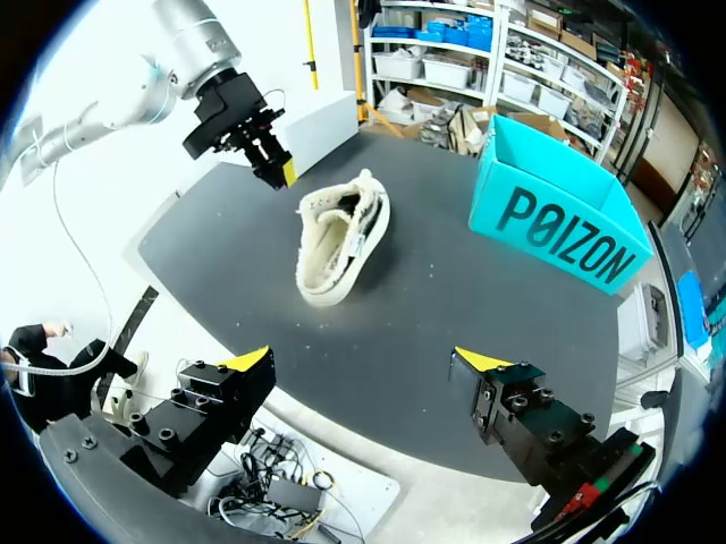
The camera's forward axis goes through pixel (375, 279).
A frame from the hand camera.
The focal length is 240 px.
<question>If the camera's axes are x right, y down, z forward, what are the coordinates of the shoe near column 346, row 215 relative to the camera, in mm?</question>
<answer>(-27, -79, 347)</answer>
